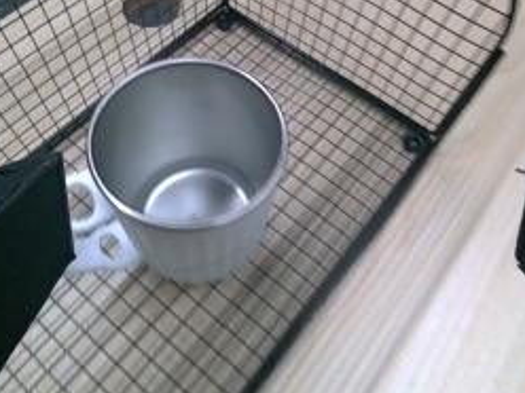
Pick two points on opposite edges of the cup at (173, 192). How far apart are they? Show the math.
Physical span: about 12.2 cm
Endpoints: (166, 276), (187, 57)
Apparent span = sqrt((187 - 166)^2 + (276 - 57)^2) = 220 px
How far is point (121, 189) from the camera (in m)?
0.260
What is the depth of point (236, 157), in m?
0.288
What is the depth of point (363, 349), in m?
0.262
